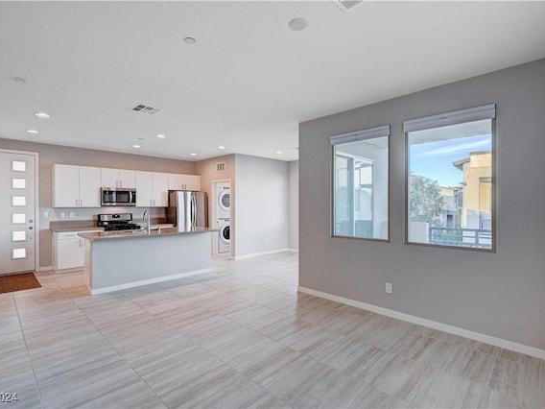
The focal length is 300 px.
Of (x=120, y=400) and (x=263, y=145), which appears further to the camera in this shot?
(x=263, y=145)

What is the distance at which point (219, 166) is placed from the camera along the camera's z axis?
7.66m

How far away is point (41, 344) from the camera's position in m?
2.88

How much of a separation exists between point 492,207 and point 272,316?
8.43 ft

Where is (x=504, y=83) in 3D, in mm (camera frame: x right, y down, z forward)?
(2168, -1137, 2825)

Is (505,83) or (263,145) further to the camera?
(263,145)

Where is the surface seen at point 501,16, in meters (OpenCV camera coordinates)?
(1.56, -1.28, 2.05)

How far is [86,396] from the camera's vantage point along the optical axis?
210 centimetres

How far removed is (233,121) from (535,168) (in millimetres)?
3567

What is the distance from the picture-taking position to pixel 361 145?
397 cm

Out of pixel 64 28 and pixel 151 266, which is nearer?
pixel 64 28

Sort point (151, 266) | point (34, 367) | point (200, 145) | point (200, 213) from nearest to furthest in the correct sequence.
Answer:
point (34, 367) < point (151, 266) < point (200, 145) < point (200, 213)

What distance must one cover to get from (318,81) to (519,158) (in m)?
1.99

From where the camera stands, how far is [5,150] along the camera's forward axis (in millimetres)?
5565

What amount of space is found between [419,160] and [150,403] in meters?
3.39

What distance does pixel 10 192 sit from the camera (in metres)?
5.64

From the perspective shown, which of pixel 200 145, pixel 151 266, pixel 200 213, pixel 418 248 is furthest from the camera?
pixel 200 213

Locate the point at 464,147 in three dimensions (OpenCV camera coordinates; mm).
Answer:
(1975, -587, 3097)

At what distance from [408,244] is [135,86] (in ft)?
11.5

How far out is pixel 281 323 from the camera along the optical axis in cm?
339

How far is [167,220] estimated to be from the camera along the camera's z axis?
7.75m

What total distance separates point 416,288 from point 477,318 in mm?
596

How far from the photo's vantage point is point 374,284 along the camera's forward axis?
3.74 metres
